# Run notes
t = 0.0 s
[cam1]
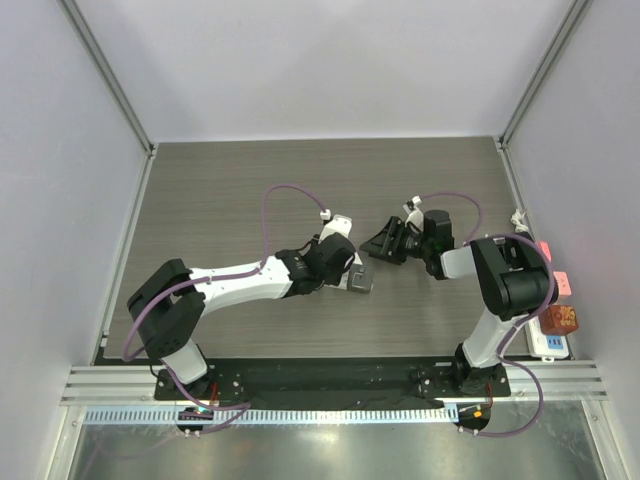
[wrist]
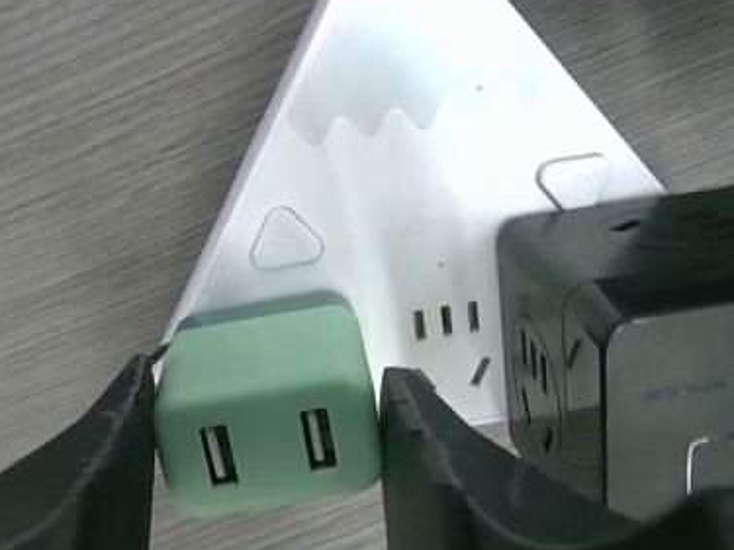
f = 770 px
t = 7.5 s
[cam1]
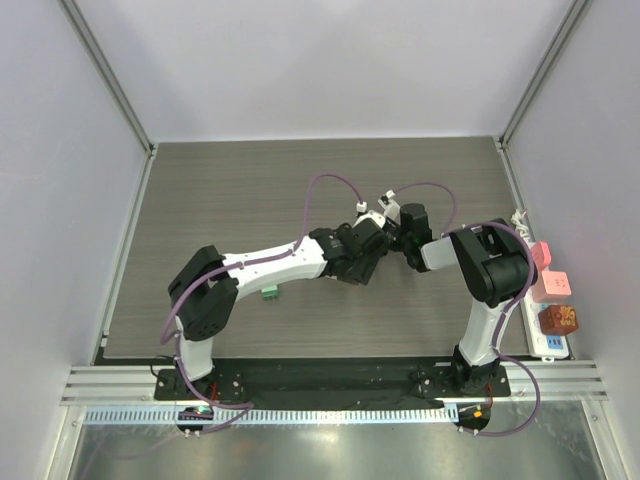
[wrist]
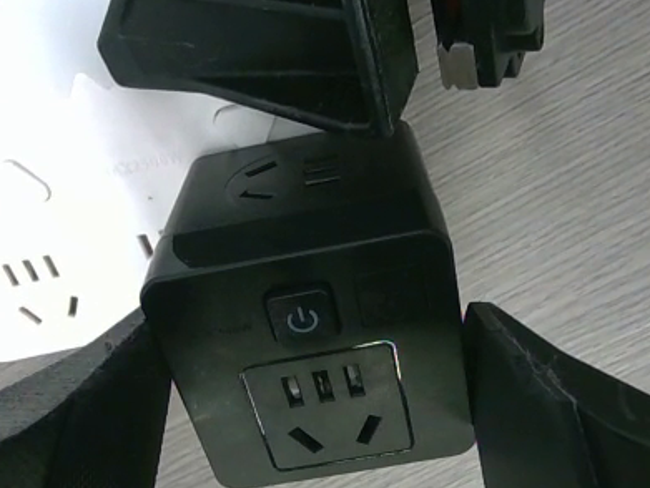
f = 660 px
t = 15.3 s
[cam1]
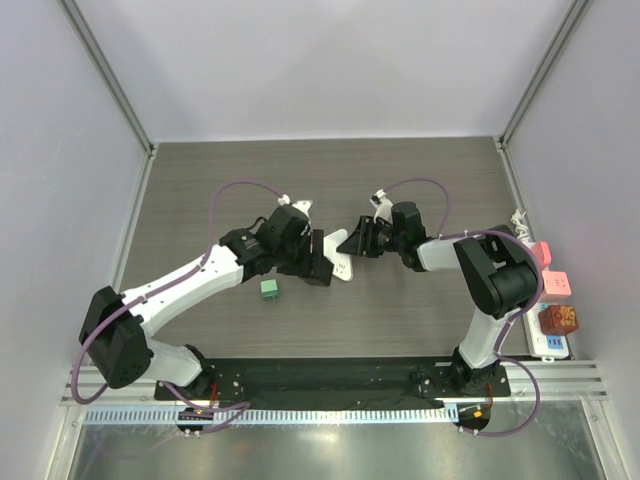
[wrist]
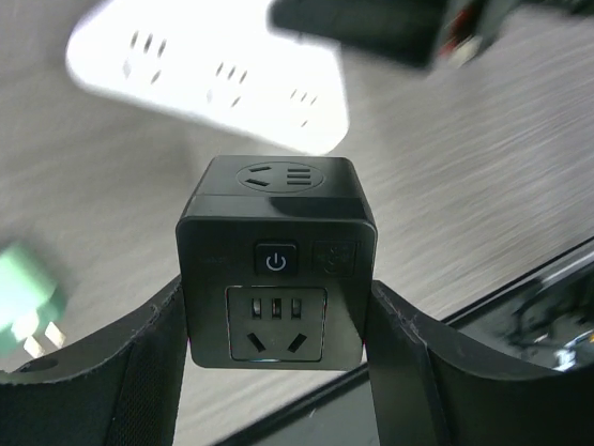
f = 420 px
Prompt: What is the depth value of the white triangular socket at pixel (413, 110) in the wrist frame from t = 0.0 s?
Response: ~16.4 centimetres

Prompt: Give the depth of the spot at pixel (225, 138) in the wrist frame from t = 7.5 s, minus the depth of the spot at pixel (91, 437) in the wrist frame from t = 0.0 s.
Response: 6.5 centimetres

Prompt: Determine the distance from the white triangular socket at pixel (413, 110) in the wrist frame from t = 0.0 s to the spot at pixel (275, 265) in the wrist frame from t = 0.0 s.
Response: ~4.5 centimetres

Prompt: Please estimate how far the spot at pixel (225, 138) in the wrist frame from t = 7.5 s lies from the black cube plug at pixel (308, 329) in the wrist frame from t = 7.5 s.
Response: ~6.4 centimetres

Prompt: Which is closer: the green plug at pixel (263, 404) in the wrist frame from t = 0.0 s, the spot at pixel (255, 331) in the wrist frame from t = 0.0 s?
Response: the green plug at pixel (263, 404) in the wrist frame from t = 0.0 s

